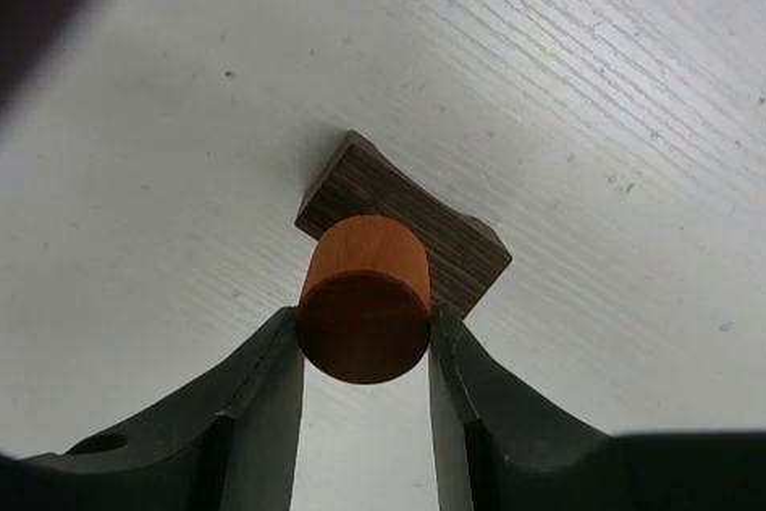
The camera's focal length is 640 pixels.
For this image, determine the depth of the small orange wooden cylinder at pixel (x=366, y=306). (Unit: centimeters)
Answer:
Close to 13.4 cm.
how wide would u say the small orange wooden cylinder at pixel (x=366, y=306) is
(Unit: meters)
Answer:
0.027 m, roughly.
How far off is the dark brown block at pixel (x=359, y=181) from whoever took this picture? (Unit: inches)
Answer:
It's roughly 7.1 in from the lens.
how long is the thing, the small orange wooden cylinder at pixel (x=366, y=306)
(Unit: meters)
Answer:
Maybe 0.038 m.
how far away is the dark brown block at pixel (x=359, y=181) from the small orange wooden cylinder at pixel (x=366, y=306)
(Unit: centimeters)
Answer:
Best guess: 5.5 cm.
